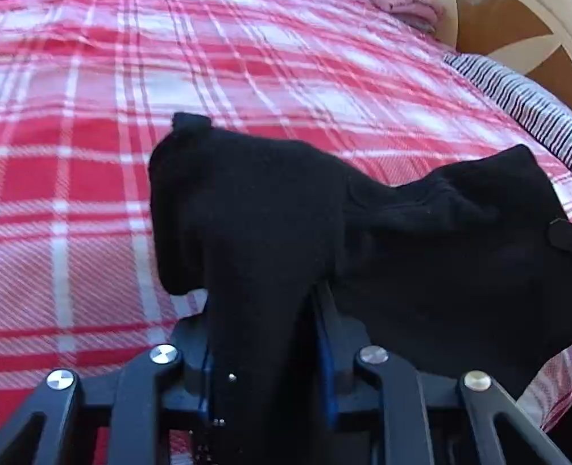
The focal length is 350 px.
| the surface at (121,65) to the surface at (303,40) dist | 28.0 centimeters |
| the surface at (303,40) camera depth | 42.5 centimeters |
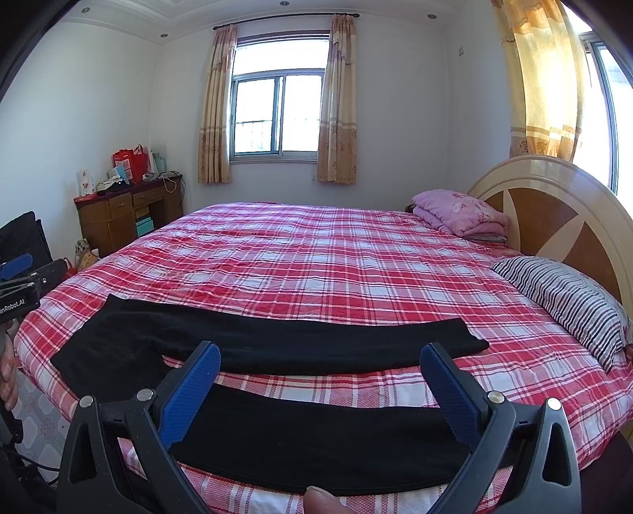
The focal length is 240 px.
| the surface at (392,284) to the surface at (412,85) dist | 220.6 centimeters |
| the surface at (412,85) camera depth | 166.3 centimeters |
